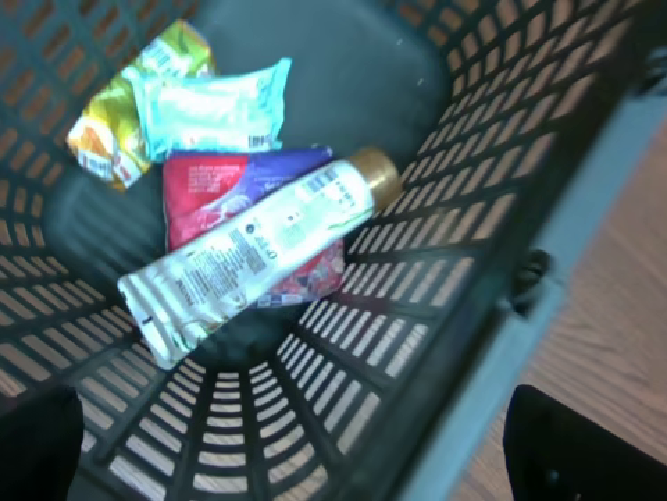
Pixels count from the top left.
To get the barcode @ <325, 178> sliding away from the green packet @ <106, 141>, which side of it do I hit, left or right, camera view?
left

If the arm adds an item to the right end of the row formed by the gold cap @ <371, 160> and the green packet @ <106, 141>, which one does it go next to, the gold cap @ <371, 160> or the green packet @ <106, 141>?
the gold cap

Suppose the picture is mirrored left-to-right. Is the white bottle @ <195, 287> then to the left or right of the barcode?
right

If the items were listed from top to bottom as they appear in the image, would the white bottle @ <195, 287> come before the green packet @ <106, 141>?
no

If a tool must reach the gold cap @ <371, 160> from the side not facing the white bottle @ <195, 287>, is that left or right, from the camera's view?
right

